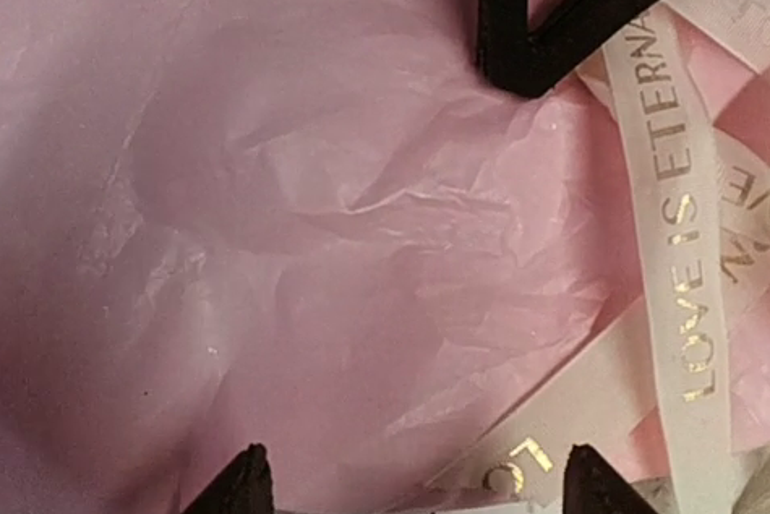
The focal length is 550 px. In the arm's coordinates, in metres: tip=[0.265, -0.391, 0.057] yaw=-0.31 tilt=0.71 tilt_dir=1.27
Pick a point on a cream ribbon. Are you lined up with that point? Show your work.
Cream ribbon: at (603, 391)
Going straight down, the gripper lands at: (418, 449)
Error right in the picture ≈ 0.045 m
Error up in the picture ≈ 0.012 m
Picture right, in the arm's axes = (cos(yaw), sin(yaw)) = (cos(-0.31), sin(-0.31)) = (0.952, -0.305)
Picture up, in the arm's axes = (-sin(yaw), cos(yaw)) = (0.305, 0.952)
Move = error right × picture right + error up × picture up = 0.045 × (0.952, -0.305) + 0.012 × (0.305, 0.952) = (0.046, -0.002) m
Goal = tip + move = (0.265, -0.391) + (0.046, -0.002) = (0.311, -0.393) m
Distance to move = √(0.046² + (-0.002)²) = 0.046 m
Lined up (within 0.02 m)? 0.046 ≥ 0.02, so no
